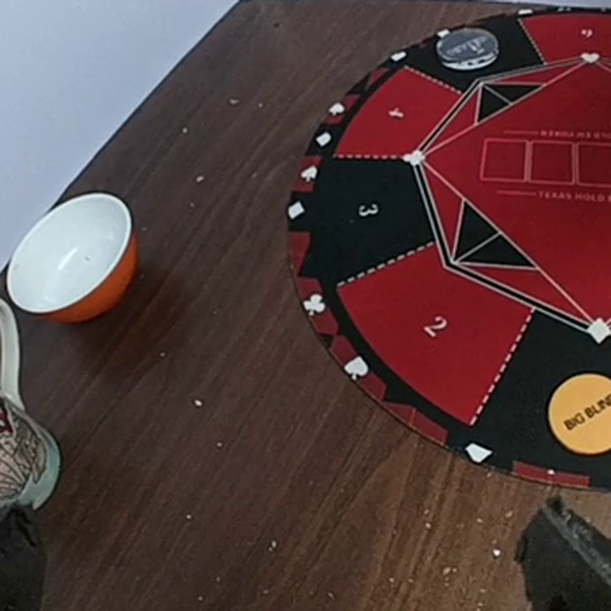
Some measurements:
Relative to my fingertips, how far to the side is the orange disc? Answer in centimeters. Roughly is fine. right: 17
From the tips of the fingers, how far forward along the approach axis is the orange disc? Answer in centimeters. Roughly is fine. Number only. 17
